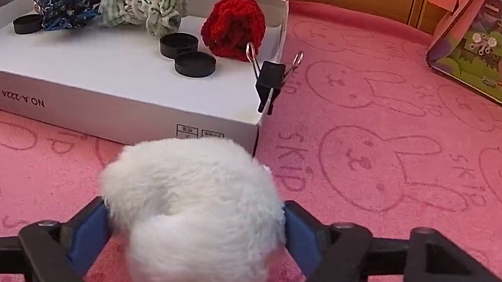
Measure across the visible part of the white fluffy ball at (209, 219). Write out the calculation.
Actual size ≈ 6.0 cm
Edge pixels: (112, 225), (284, 216)
Size in pixels = sqrt((284 - 112)^2 + (225 - 216)^2) = 172 px
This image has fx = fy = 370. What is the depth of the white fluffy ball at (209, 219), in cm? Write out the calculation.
Depth = focal length * actual size / size in pixels = 370 * 6.0 / 172 = 12.9 cm
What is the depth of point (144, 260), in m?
0.11
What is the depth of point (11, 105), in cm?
23.6
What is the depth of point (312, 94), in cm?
28.8
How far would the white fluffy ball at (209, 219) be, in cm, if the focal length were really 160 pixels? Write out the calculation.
Depth = focal length * actual size / size in pixels = 160 * 6.0 / 172 = 5.6 cm
